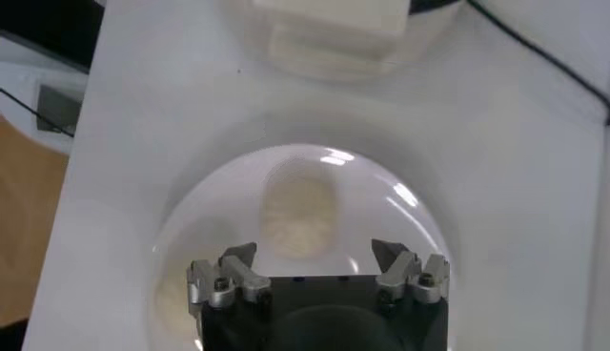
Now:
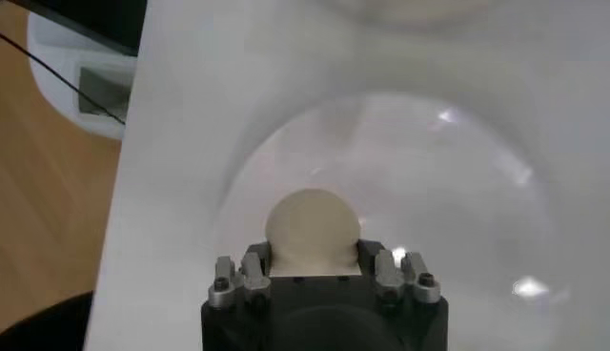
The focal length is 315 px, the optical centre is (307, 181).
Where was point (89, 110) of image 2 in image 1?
[46, 129]
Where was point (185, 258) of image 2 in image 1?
[121, 289]
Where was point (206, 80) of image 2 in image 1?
[148, 123]
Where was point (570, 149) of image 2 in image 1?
[470, 193]
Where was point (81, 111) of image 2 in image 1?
[39, 127]
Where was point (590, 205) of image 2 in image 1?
[486, 243]
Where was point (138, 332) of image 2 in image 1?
out of view
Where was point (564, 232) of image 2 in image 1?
[465, 266]
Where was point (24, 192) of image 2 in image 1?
out of view
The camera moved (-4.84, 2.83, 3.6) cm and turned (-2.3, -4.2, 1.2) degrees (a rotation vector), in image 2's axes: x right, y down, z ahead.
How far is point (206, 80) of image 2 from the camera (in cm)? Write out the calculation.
Match in image 1: (148, 123)
Lens distortion: small
With the camera's turn undone = (148, 123) rotated by (2.3, 4.2, -1.2) degrees = (174, 115)
Disparity in y = 115 - 80 = 35 px
Pixels from centre = 115 - 181 = -66 px
Depth = (focal length · move down - pixels from centre · move ahead) / disparity = (315 · 2.83 - (-66) · 3.6) / 35 = (891.45 - (-237.6)) / 35 = 1129.05 / 35 = 32.3 cm
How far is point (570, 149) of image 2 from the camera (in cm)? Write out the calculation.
Match in image 1: (470, 193)
Lens distortion: small
With the camera's turn undone = (470, 193) rotated by (2.3, 4.2, -1.2) degrees = (500, 177)
Disparity in x = 500 - 570 = -70 px
Pixels from centre = 500 - 307 = 193 px
Depth = (focal length · move right - pixels from centre · move ahead) / disparity = (315 · (-4.84) - 193 · 3.6) / (-70) = (-1524.6 - 694.8) / (-70) = -2219.4 / (-70) = 31.7 cm
